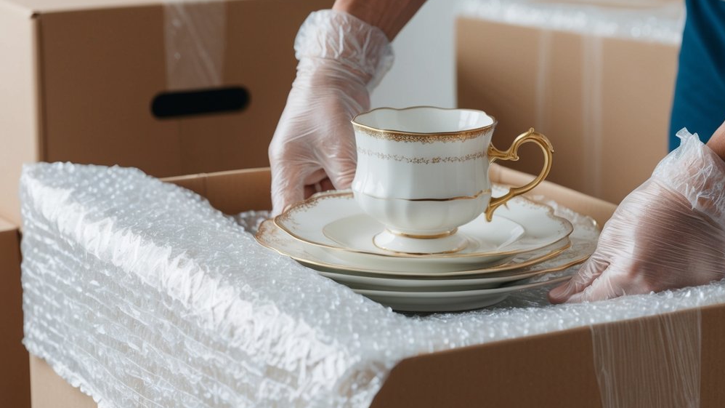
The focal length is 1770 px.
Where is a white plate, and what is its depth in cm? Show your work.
Position in the image: (392, 263)
Edges: (257, 240), (564, 250)
Size in the image = √((564 − 257)² + (250 − 240)²) = 307 px
Actual size ≈ 18.7 cm
Distance = focal length × actual size / size in the image = 1770 × 18.7 / 307 = 107.8 cm
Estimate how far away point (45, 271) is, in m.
1.213
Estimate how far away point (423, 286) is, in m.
1.051
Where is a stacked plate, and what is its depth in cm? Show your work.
Position in the image: (434, 278)
Edges: (256, 238), (587, 257)
Size in the image = √((587 − 256)² + (257 − 238)²) = 332 px
Actual size ≈ 20.3 cm
Distance = focal length × actual size / size in the image = 1770 × 20.3 / 332 = 108.2 cm
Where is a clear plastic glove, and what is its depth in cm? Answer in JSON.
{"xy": [668, 229], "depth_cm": 106.7}
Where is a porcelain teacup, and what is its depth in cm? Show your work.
Position in the image: (431, 174)
Edges: (351, 190), (553, 149)
Size in the image = √((553 − 351)² + (190 − 149)²) = 206 px
Actual size ≈ 12.5 cm
Distance = focal length × actual size / size in the image = 1770 × 12.5 / 206 = 107.4 cm
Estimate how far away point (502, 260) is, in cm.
107.5
